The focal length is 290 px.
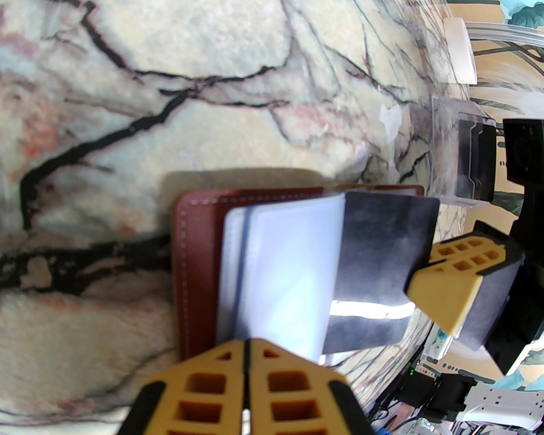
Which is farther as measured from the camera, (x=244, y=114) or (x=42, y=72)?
(x=244, y=114)

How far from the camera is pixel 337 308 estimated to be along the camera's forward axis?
11.9 centimetres

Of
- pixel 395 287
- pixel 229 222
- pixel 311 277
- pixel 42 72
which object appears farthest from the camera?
pixel 395 287

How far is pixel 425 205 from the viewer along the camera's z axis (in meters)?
0.113

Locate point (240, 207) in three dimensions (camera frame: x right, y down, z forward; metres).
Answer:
(-0.002, 0.000, 0.081)

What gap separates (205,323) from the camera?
0.082 metres

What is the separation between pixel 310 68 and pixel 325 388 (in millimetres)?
109

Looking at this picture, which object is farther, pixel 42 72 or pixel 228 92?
pixel 228 92

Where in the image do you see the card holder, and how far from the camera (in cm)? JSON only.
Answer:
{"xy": [195, 255], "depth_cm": 7.7}

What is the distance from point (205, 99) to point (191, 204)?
30 mm

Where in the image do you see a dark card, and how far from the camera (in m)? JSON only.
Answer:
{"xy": [382, 238], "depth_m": 0.115}

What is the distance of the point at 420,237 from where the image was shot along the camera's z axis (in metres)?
0.116

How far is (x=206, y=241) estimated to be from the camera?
0.078m

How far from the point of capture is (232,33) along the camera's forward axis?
76 mm

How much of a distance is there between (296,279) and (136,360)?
60mm

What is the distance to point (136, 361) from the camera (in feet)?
0.246

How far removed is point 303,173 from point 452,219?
1.271 ft

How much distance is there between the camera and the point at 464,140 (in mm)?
210

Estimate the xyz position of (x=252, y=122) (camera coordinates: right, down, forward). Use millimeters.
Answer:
(2, -27, 88)
